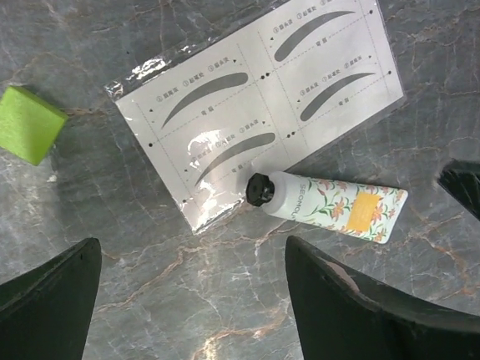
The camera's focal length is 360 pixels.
which direction should the gripper slide sideways so it gets closer to the green brick at [24, 125]?
Left

Would a person carrying the green brick at [24, 125] over to the cream tube at [356, 209] have to move it toward the right or the left side of the photo?
Right

In the camera image, is the green brick at [24, 125] up or down from the cream tube at [356, 209]?
Up

Would the fingertips stop short of the cream tube at [356, 209] with the gripper advancing 0.03 metres?
Yes

